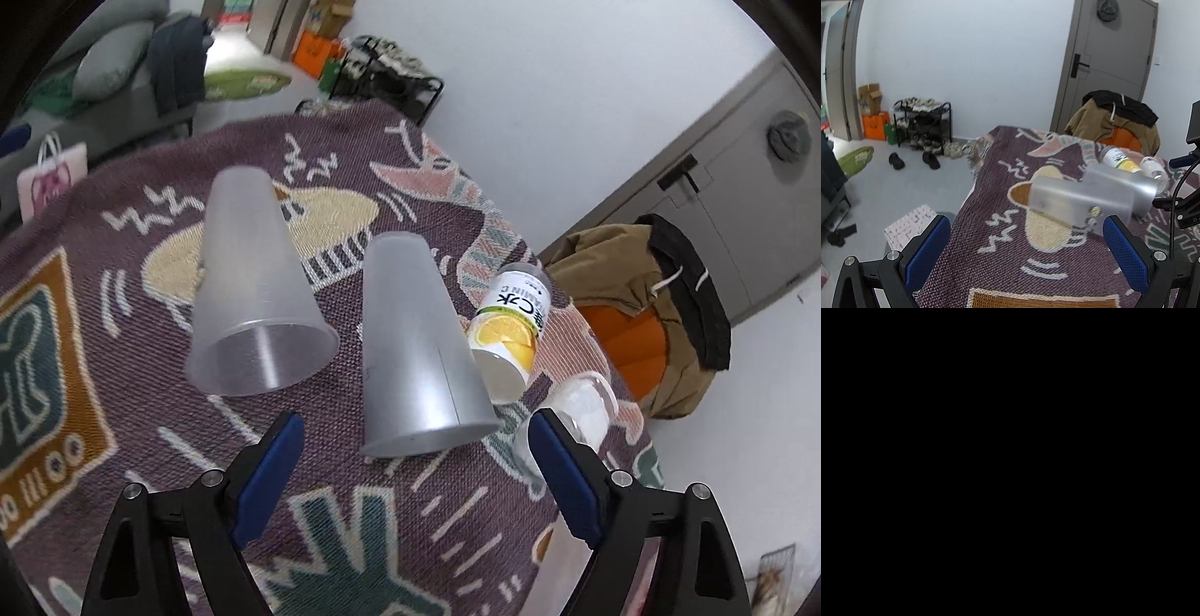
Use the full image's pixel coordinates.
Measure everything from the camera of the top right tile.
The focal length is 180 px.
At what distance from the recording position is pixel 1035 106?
1665 millimetres

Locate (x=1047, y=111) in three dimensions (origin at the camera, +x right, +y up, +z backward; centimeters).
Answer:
(33.8, 40.4, -167.2)

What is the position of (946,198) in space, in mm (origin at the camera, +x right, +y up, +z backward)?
(-483, -328, -1295)

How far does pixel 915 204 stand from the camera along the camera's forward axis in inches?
46.85

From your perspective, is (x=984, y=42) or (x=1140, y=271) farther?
(x=984, y=42)

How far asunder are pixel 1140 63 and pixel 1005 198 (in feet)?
6.15

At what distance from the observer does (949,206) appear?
4.048 ft

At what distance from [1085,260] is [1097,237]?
52 millimetres

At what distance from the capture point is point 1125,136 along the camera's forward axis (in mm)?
959

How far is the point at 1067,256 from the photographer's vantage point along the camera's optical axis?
0.21m

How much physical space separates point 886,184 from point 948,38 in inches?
56.11

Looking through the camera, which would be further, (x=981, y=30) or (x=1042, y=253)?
(x=981, y=30)

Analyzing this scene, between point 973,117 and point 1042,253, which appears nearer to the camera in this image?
point 1042,253

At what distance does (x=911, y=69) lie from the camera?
158.0 centimetres

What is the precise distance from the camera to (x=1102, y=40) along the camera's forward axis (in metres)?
1.27

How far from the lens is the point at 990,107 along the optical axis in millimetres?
1714

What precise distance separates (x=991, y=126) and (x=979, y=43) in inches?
32.20
